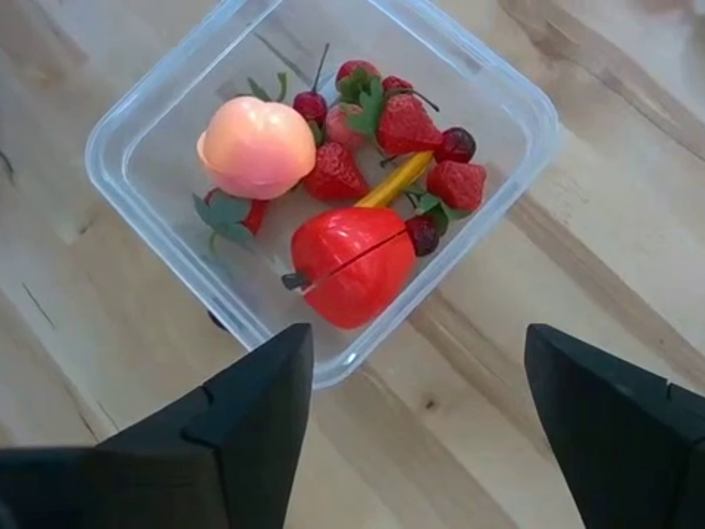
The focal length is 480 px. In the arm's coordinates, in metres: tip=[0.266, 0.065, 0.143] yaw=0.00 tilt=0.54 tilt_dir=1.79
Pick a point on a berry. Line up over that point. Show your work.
Berry: at (458, 146)
Where the gripper would land: (442, 344)
Offset right in the picture ~ 0.010 m
Offset up in the picture ~ 0.105 m
Picture right, in the arm's axes = (cos(yaw), sin(yaw)) = (cos(0.00), sin(0.00)) = (1.000, 0.000)
Picture up, in the arm's axes = (-sin(yaw), cos(yaw)) = (0.000, 1.000)
Move = offset right * picture right + offset up * picture up = 0.010 * (1.000, 0.000) + 0.105 * (0.000, 1.000) = (0.010, 0.105) m
Target = tip + move = (0.266, 0.065) + (0.010, 0.105) = (0.276, 0.170) m
Length of the move = sqrt(0.010**2 + 0.105**2) = 0.105 m
Lined up to begin with (within 0.02 m)? 0.105 >= 0.02, so no
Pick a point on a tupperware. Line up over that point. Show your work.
Tupperware: at (188, 87)
Where the gripper would land: (442, 344)
Offset right in the picture ~ -0.126 m
Offset up in the picture ~ 0.127 m
Picture right, in the arm's axes = (cos(yaw), sin(yaw)) = (cos(0.00), sin(0.00)) = (1.000, 0.000)
Picture up, in the arm's axes = (-sin(yaw), cos(yaw)) = (0.000, 1.000)
Move = offset right * picture right + offset up * picture up = -0.126 * (1.000, 0.000) + 0.127 * (0.000, 1.000) = (-0.126, 0.127) m
Target = tip + move = (0.266, 0.065) + (-0.126, 0.127) = (0.140, 0.192) m
Length of the move = sqrt((-0.126)**2 + 0.127**2) = 0.179 m
Lined up to begin with (within 0.02 m)? 0.179 >= 0.02, so no
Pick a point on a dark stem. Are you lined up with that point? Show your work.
Dark stem: at (328, 43)
Where the gripper would land: (442, 344)
Offset right in the picture ~ -0.069 m
Offset up in the picture ~ 0.185 m
Picture right, in the arm's axes = (cos(yaw), sin(yaw)) = (cos(0.00), sin(0.00)) = (1.000, 0.000)
Picture up, in the arm's axes = (-sin(yaw), cos(yaw)) = (0.000, 1.000)
Move = offset right * picture right + offset up * picture up = -0.069 * (1.000, 0.000) + 0.185 * (0.000, 1.000) = (-0.069, 0.185) m
Target = tip + move = (0.266, 0.065) + (-0.069, 0.185) = (0.197, 0.250) m
Length of the move = sqrt((-0.069)**2 + 0.185**2) = 0.197 m
Lined up (within 0.02 m)? 0.197 >= 0.02, so no
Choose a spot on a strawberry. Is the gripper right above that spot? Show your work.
Strawberry: at (335, 182)
Where the gripper would land: (442, 344)
Offset right in the picture ~ -0.055 m
Offset up in the picture ~ 0.084 m
Picture right, in the arm's axes = (cos(yaw), sin(yaw)) = (cos(0.00), sin(0.00)) = (1.000, 0.000)
Picture up, in the arm's axes = (-sin(yaw), cos(yaw)) = (0.000, 1.000)
Move = offset right * picture right + offset up * picture up = -0.055 * (1.000, 0.000) + 0.084 * (0.000, 1.000) = (-0.055, 0.084) m
Target = tip + move = (0.266, 0.065) + (-0.055, 0.084) = (0.211, 0.149) m
Length of the move = sqrt((-0.055)**2 + 0.084**2) = 0.100 m
Lined up (within 0.02 m)? 0.100 >= 0.02, so no
